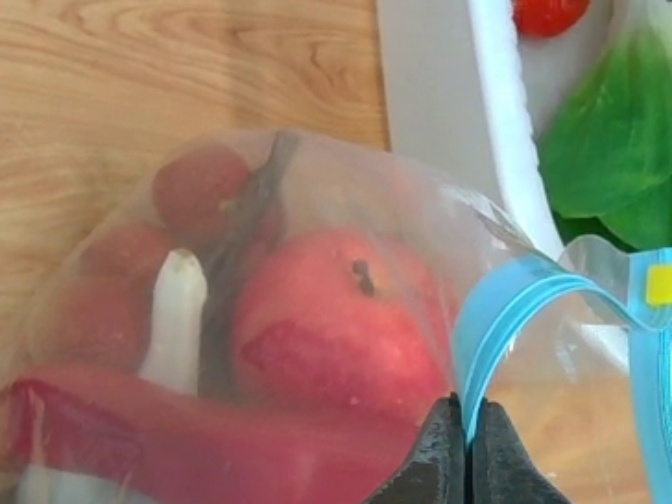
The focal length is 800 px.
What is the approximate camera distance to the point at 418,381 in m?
0.244

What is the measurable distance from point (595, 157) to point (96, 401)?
280mm

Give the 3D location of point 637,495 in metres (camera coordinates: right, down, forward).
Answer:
(0.174, 0.141, 0.433)

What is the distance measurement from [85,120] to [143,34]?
53 mm

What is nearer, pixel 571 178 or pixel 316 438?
pixel 316 438

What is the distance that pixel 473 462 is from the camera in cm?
11.1

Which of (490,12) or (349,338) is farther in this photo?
(490,12)

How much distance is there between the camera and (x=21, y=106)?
1.216ft

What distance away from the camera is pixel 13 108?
1.213ft

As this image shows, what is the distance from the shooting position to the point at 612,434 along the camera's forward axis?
438mm

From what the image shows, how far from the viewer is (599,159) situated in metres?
0.410

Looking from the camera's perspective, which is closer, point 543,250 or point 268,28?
point 543,250

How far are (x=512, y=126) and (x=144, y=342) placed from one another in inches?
5.54

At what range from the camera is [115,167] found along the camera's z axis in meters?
0.378

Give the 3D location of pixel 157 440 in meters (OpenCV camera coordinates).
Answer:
(-0.050, 0.054, 0.236)

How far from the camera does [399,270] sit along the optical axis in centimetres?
26.5

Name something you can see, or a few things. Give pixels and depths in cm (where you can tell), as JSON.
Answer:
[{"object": "teal zipper", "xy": [660, 429]}, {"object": "red apple", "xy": [336, 318], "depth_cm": 25.1}]
